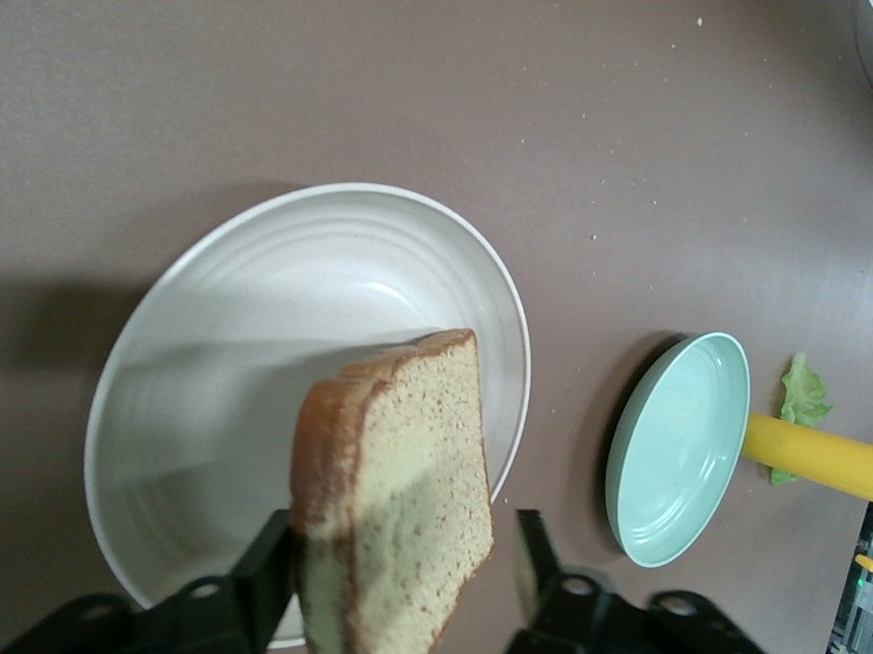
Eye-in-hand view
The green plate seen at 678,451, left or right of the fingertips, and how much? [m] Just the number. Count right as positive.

0.226

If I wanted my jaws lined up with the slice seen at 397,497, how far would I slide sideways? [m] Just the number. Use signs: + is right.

-0.002

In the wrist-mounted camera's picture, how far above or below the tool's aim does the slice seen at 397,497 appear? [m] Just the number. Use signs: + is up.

0.015

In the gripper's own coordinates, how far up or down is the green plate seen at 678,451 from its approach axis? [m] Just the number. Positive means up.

-0.074

